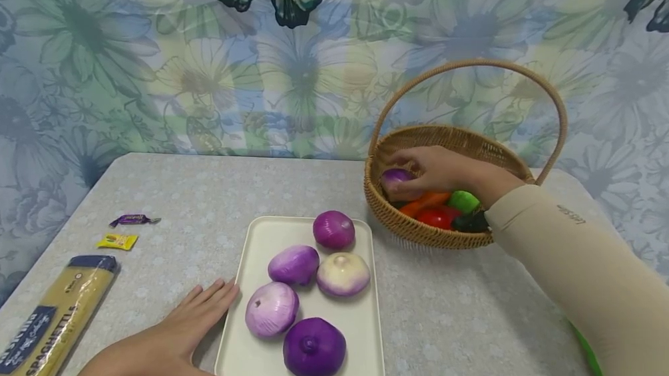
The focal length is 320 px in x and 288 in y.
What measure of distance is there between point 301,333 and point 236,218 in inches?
10.92

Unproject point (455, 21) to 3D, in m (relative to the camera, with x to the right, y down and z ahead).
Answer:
(0.173, -0.268, 0.492)

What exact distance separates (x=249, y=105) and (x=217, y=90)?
0.213 ft

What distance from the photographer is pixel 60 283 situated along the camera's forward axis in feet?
1.399

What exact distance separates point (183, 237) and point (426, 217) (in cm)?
41.7

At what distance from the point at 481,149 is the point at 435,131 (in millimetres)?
89

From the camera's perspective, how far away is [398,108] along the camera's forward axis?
624mm

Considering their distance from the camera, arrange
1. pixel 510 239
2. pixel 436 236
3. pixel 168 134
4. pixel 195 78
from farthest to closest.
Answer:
1. pixel 168 134
2. pixel 195 78
3. pixel 436 236
4. pixel 510 239

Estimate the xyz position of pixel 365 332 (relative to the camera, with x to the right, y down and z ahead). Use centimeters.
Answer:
(4.2, 22.1, 43.0)

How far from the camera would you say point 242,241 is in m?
0.533

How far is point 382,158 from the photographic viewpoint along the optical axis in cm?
59.9

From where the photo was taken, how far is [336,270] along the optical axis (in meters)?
0.446

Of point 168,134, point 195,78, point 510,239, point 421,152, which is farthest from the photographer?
point 168,134

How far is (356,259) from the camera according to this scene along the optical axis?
18.00 inches

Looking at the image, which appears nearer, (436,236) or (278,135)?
(436,236)

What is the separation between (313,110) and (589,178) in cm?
61.0

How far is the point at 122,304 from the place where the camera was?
0.440 metres

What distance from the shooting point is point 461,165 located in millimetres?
448

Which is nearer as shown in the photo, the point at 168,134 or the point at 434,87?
the point at 434,87

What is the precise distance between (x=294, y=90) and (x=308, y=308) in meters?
0.408

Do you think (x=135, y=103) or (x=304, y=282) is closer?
(x=304, y=282)

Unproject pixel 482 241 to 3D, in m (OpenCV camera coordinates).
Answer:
(0.198, 0.081, 0.443)

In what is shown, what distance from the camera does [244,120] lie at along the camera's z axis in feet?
2.131
